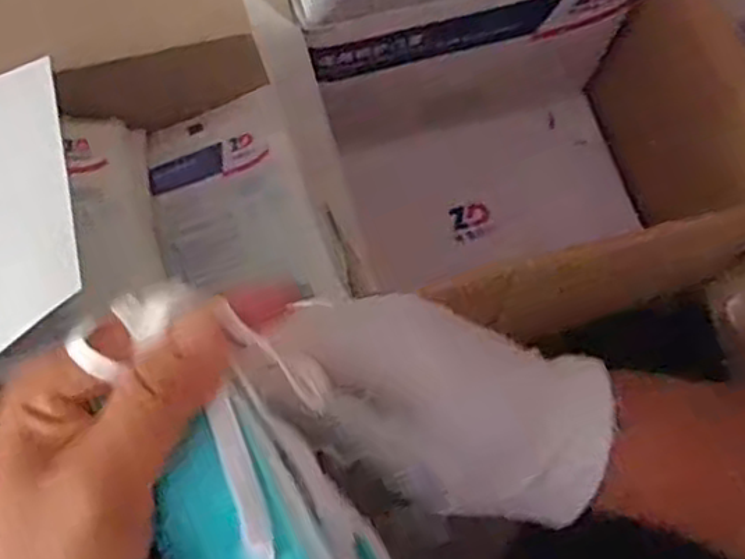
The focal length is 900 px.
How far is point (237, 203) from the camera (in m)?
0.652
